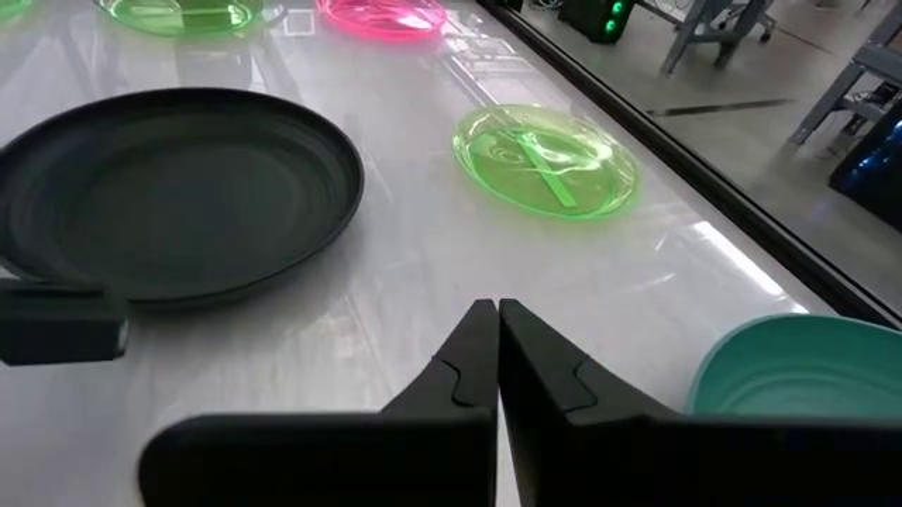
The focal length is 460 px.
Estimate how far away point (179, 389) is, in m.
0.209
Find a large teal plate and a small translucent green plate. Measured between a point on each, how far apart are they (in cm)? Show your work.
Large teal plate: at (799, 365), depth ≈ 25.8 cm
Small translucent green plate: at (550, 162), depth ≈ 39.5 cm
Gap in the image plane ≈ 18.1 cm
Depth gap = 39.5 - 25.8 = 13.7 cm
Total distance = √(gap in the image plane² + depth gap²) = √(18.1² + 13.7²) = 22.7 cm
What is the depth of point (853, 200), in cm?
231.5
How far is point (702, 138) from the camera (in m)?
2.476
